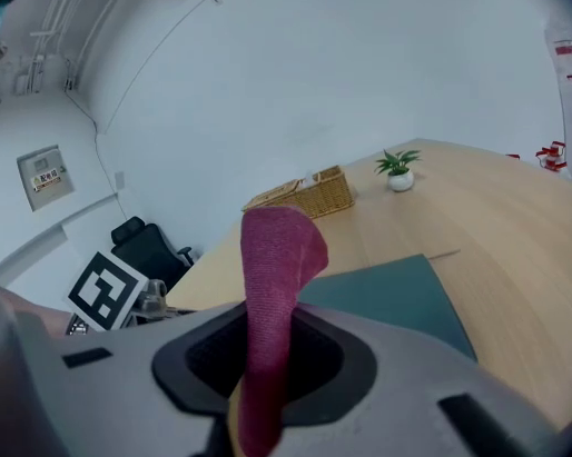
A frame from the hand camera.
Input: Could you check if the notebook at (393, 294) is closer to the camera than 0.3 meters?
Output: yes
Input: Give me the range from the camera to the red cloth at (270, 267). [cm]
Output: Roughly 9.6 centimeters.
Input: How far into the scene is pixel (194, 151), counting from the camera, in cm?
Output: Estimated at 99.4 centimeters.
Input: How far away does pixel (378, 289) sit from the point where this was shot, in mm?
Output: It's about 185 millimeters away.
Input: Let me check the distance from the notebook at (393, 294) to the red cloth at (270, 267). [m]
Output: My estimate is 0.158 meters.
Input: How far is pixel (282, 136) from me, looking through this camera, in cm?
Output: Its depth is about 85.5 centimeters.
